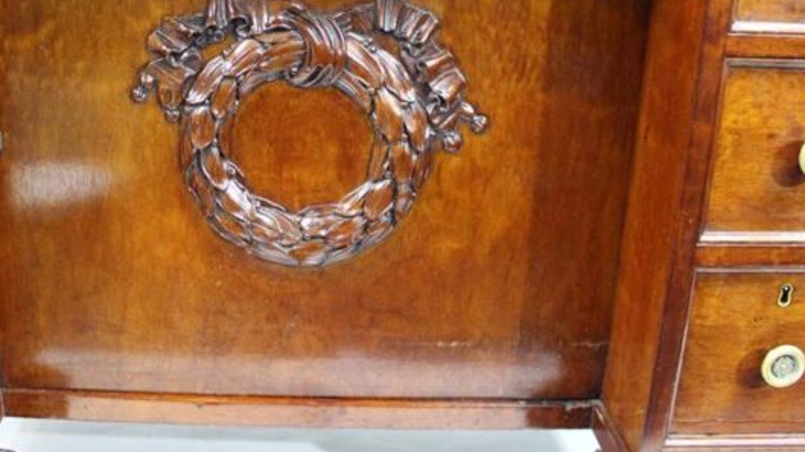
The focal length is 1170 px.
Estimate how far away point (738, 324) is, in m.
1.014
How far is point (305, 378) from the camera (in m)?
1.142
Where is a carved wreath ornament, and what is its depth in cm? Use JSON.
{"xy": [309, 61], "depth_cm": 105.7}
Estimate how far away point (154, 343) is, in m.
1.135
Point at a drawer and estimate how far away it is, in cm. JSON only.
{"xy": [775, 152], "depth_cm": 97.9}
